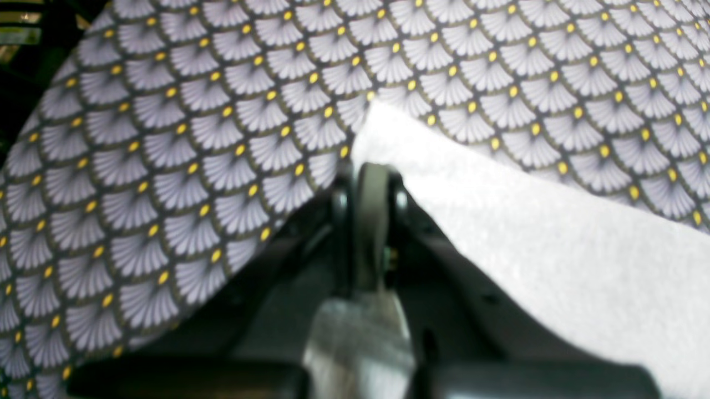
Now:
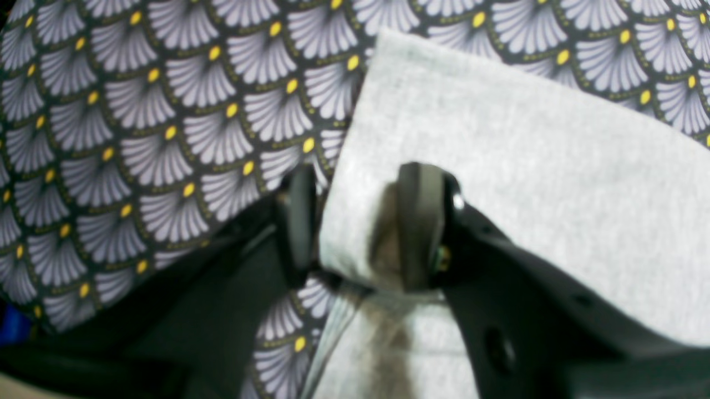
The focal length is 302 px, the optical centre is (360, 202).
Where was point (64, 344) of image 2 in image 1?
on the gripper
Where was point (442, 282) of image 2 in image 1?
on the gripper
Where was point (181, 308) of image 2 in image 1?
on the gripper
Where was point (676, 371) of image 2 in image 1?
on the gripper
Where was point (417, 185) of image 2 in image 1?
moved
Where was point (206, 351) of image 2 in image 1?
on the gripper
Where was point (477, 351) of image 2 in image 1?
on the gripper
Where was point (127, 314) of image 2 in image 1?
on the gripper
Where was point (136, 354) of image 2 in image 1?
on the gripper
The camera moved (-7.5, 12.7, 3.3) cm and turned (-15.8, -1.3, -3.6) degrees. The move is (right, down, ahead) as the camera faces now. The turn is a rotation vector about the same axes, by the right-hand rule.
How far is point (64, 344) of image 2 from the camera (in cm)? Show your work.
Match in image 1: it moves with the camera, so can't triangulate
Depth by eye ≈ 4.7 cm
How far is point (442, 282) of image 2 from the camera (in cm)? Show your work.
Match in image 1: it moves with the camera, so can't triangulate
Depth by eye ≈ 9.5 cm
